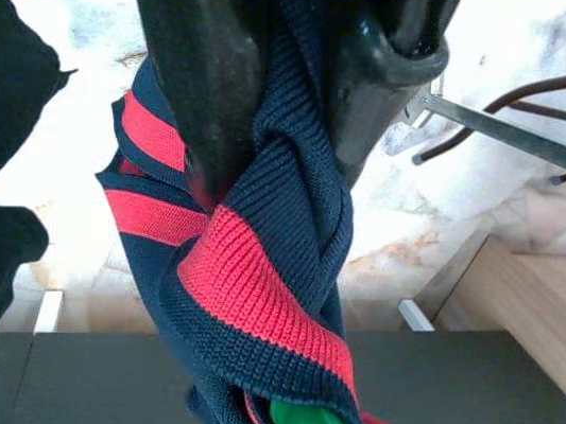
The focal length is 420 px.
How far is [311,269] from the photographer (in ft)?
0.205

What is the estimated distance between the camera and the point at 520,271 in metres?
1.136

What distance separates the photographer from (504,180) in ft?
3.647

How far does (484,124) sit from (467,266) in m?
0.848

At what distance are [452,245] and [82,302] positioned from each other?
986mm

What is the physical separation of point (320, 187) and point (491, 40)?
3.305 feet

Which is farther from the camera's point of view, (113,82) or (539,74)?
(539,74)

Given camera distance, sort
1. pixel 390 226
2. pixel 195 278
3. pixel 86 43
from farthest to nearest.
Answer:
pixel 390 226, pixel 86 43, pixel 195 278

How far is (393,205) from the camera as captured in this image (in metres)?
1.067

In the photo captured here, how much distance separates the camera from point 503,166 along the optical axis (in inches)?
42.77

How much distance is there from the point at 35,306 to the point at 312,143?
104.6cm

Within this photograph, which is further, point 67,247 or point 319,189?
point 67,247

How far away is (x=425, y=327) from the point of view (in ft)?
3.893

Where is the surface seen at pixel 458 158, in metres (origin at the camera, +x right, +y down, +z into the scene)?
(0.420, -0.128, 1.037)

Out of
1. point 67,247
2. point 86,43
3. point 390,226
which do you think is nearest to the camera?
point 86,43

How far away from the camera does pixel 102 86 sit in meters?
0.727

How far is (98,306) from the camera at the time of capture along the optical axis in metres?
0.970

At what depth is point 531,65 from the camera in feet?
3.125

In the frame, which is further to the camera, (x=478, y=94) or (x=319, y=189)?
(x=478, y=94)

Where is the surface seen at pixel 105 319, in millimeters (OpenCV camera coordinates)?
(-435, 265, 996)

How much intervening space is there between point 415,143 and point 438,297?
0.562 m

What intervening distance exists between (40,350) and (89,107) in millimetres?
438

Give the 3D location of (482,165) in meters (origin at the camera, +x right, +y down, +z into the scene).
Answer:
(0.492, -0.113, 1.067)
